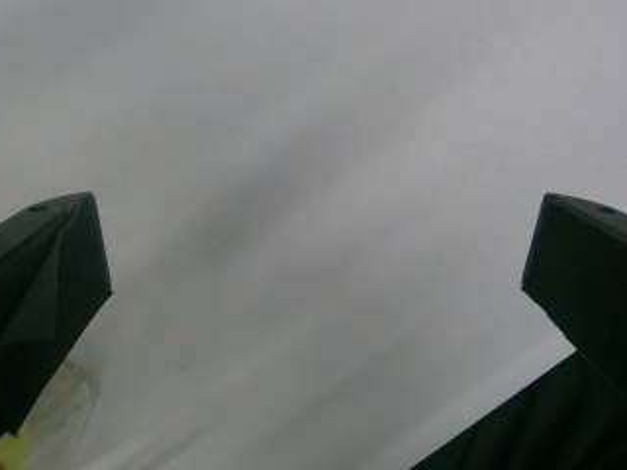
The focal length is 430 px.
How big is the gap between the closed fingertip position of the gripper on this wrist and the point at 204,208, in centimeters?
5.9

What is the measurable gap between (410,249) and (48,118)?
13.8 centimetres

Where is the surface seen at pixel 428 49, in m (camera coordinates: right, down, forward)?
(0.041, -0.066, 0.153)

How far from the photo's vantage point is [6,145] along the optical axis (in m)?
0.133

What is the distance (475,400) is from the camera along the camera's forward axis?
7.92 inches

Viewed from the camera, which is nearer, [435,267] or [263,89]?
[263,89]

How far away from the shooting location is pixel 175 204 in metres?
0.149

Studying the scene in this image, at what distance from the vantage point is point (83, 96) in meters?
0.134

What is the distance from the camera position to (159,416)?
16.9 cm

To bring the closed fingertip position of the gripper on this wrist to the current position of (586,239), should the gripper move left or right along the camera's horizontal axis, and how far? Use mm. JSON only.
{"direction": "right", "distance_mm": 50}

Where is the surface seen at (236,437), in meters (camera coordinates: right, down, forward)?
(-0.033, 0.087, 0.180)

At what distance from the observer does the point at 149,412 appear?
16.8 cm

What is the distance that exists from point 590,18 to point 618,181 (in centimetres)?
6.8

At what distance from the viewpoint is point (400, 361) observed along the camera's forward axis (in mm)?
187

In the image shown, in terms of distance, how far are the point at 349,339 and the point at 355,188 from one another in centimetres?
6.3

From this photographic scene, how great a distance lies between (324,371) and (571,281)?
11.7 cm

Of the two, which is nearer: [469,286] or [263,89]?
[263,89]

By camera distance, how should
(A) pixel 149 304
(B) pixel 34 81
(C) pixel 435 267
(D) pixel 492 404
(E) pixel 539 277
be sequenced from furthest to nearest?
(D) pixel 492 404 > (C) pixel 435 267 > (A) pixel 149 304 > (B) pixel 34 81 > (E) pixel 539 277

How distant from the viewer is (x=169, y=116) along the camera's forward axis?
0.141 metres

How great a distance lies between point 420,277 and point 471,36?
0.093 meters

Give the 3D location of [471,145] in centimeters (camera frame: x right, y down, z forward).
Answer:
(6.1, -3.5, 16.7)

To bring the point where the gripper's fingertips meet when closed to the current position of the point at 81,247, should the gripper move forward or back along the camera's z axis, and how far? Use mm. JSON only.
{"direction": "back", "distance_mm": 32}

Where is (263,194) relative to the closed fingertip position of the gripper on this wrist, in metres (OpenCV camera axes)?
(-0.019, -0.010, 0.047)

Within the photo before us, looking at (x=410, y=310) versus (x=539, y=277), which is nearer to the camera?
(x=539, y=277)

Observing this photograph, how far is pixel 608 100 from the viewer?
17.3cm

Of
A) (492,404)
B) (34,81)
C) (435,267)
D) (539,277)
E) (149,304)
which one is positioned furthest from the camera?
(492,404)

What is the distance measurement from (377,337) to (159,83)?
0.129 metres
